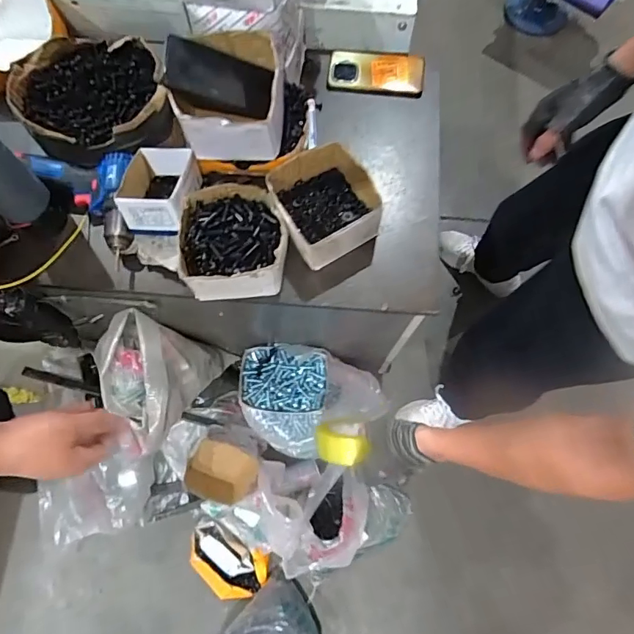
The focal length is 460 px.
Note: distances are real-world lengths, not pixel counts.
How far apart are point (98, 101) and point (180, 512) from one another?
3.129ft

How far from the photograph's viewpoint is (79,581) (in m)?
1.13

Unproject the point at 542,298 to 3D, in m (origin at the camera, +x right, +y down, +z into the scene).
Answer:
(0.367, -0.030, 0.743)

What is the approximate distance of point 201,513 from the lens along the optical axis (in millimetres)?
1152

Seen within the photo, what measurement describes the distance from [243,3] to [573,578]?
4.868 feet

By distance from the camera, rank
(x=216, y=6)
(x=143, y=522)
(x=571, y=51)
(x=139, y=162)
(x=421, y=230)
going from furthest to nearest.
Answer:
(x=571, y=51) → (x=421, y=230) → (x=143, y=522) → (x=139, y=162) → (x=216, y=6)

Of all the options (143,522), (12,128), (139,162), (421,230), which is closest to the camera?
(139,162)

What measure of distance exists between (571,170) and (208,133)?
522 millimetres

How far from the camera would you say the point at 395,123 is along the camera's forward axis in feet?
2.54

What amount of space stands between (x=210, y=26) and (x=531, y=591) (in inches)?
57.45

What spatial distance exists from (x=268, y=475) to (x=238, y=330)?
1.167 feet

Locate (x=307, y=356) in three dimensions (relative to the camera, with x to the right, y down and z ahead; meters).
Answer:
(-0.019, 0.083, 0.948)

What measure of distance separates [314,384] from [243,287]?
36.7 centimetres

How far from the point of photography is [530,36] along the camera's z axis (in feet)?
5.49

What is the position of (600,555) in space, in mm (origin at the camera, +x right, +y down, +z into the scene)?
(751, 630, 1208)

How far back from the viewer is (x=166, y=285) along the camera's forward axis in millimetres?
689

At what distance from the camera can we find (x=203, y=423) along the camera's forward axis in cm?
110.8

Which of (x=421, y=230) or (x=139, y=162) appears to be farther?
(x=421, y=230)

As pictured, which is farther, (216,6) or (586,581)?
(586,581)

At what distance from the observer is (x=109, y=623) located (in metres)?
1.14

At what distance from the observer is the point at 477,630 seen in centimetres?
117.5

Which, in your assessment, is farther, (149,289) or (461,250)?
(461,250)

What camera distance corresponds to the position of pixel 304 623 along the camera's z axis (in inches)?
40.53
